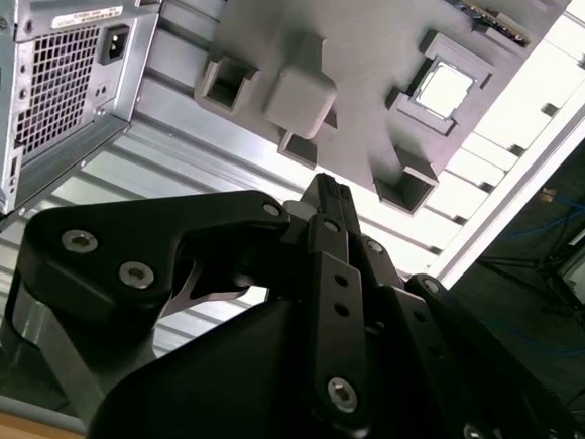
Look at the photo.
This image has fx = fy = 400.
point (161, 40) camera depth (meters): 0.314
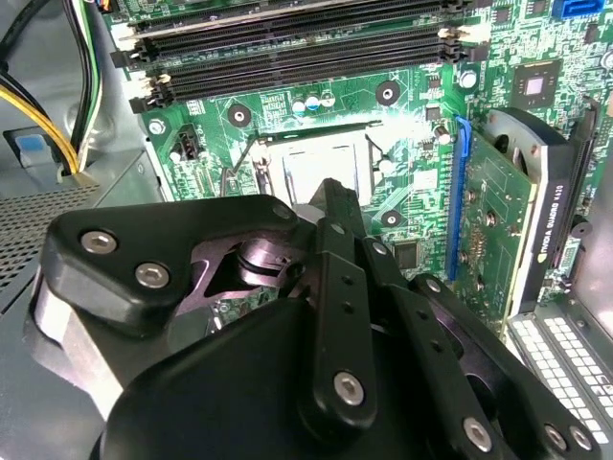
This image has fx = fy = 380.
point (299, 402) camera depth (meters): 0.064
